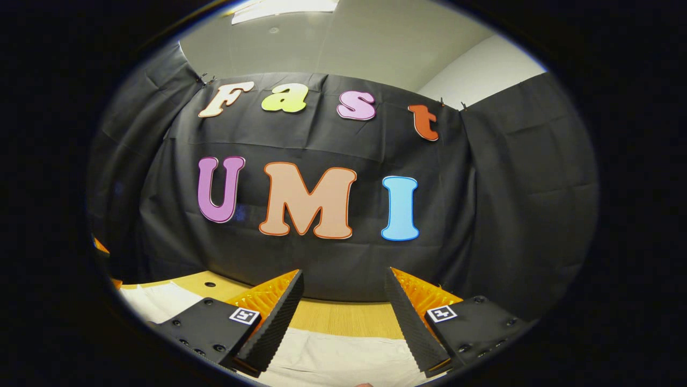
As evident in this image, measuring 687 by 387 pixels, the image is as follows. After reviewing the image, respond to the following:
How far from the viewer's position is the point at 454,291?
2.150 feet

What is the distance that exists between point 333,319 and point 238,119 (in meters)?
0.99

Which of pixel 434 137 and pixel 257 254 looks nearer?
pixel 257 254

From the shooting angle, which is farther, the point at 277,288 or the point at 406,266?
the point at 406,266

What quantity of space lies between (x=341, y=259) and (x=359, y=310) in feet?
0.87

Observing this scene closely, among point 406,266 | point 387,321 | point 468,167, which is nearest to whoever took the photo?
point 387,321

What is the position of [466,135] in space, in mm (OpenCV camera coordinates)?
(788, -457, 832)

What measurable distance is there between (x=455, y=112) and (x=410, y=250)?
1.08m

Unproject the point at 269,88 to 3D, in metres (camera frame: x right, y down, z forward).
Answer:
(-0.381, -0.629, 0.647)

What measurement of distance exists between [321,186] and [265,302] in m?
0.54

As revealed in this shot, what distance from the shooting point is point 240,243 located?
544 millimetres

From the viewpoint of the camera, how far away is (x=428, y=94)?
1.53 meters

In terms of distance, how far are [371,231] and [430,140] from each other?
1.967 feet

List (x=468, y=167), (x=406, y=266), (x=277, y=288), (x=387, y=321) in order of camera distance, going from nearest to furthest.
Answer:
(x=277, y=288) → (x=387, y=321) → (x=406, y=266) → (x=468, y=167)

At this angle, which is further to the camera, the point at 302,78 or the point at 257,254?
the point at 302,78

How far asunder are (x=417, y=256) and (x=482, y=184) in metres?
0.59

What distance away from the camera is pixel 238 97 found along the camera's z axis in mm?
603

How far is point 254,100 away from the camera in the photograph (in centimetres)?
62.0

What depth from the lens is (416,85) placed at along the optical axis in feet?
5.63

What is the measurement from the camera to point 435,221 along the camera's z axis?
2.218 ft

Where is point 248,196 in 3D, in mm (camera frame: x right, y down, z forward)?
(-355, -3, 569)

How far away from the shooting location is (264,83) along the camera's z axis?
65.0cm

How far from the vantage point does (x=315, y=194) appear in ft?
1.97
